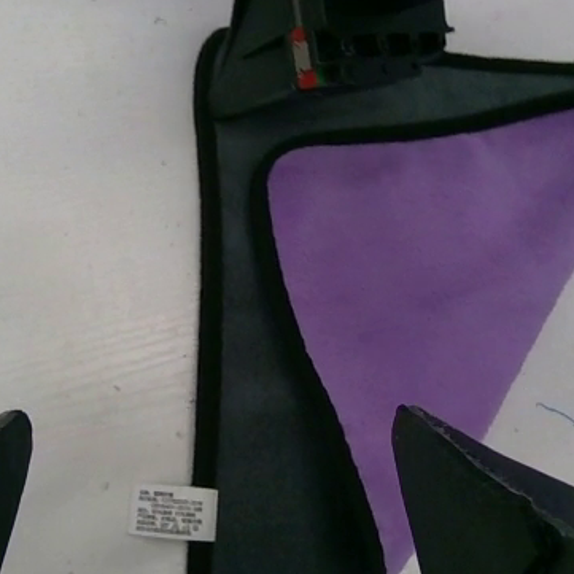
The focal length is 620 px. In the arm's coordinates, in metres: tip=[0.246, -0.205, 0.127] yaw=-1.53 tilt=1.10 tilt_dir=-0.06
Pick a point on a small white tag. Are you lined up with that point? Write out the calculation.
Small white tag: at (178, 512)
Going straight down, the gripper lands at: (171, 445)
Gap right in the picture ≈ 0.004 m
Gap up in the picture ≈ -0.027 m
Picture right, in the arm's axes = (cos(yaw), sin(yaw)) = (cos(-1.53), sin(-1.53)) = (0.041, -0.999)
Picture up, in the arm's axes = (-sin(yaw), cos(yaw)) = (0.999, 0.041)
Move = gap right × picture right + gap up × picture up = 0.004 × (0.041, -0.999) + (-0.027) × (0.999, 0.041) = (-0.027, -0.005) m
Target = tip + move = (0.246, -0.205) + (-0.027, -0.005) = (0.219, -0.210) m
Distance to move = √((-0.027)² + (-0.005)²) = 0.027 m
Lined up (within 0.02 m)? 0.027 ≥ 0.02, so no
